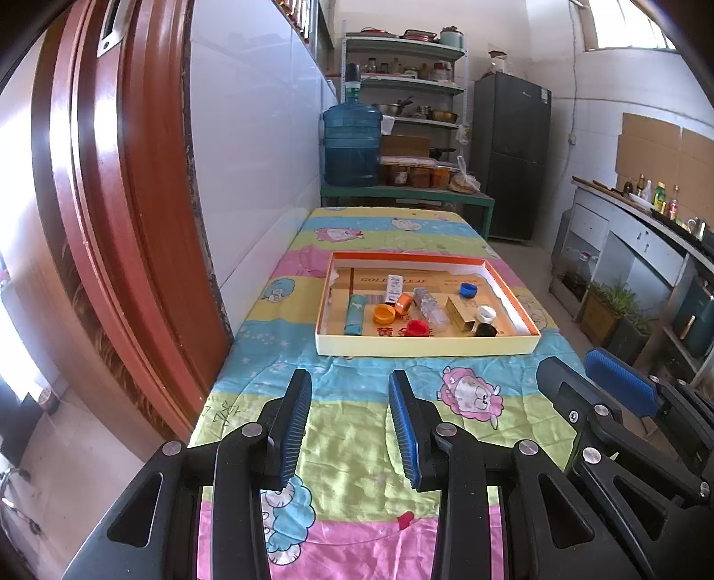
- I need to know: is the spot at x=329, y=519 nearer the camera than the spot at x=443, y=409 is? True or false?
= true
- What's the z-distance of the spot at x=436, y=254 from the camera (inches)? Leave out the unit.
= 22.8
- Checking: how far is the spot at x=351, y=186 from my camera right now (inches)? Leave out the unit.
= 44.8
